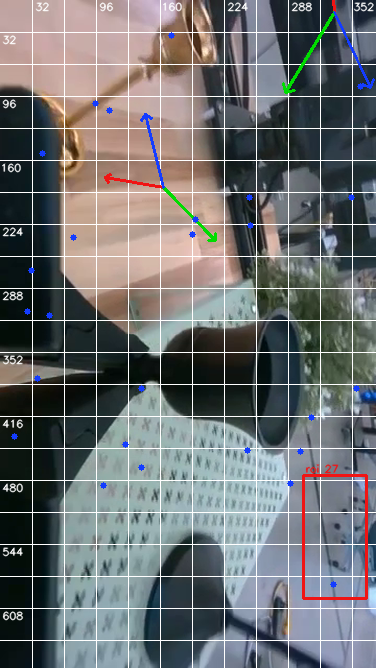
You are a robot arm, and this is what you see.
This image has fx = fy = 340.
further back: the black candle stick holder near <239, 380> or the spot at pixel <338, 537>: The spot at pixel <338, 537>
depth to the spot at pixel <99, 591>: 15.2 cm
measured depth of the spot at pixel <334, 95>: 22.4 cm
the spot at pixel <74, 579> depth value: 14.2 cm
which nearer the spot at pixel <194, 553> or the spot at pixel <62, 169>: The spot at pixel <194, 553>
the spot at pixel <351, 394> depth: 32.0 cm
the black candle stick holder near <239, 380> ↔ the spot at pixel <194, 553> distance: 16.2 cm
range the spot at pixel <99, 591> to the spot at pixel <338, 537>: 470.3 cm
